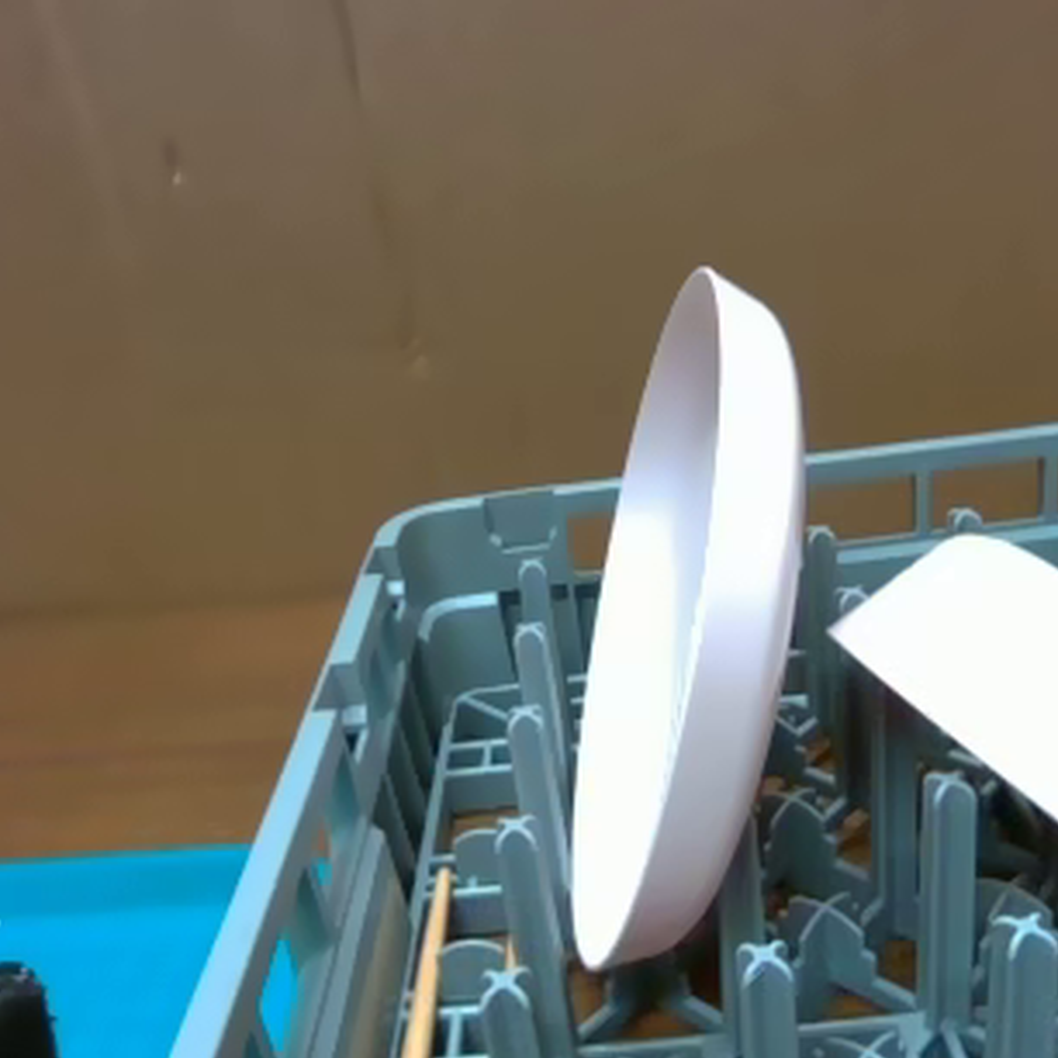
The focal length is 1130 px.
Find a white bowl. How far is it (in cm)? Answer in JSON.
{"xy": [720, 503], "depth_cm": 22.0}
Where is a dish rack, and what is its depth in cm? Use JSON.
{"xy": [890, 1025], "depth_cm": 30.3}
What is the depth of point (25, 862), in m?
0.422
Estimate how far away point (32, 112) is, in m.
0.566
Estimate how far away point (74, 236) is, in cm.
59.0
